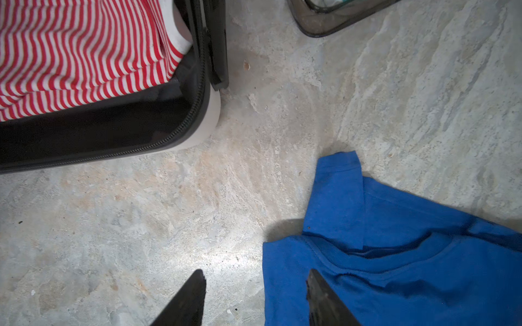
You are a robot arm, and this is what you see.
Which side of the red-and-white striped garment located at (x=84, y=51) would you tap to send it toward the middle of the picture, right or left?
Left
If I flick the red-and-white striped garment located at (x=84, y=51) sideways toward whichever left-or-right border of the image is closest, does it go left or right?
Left
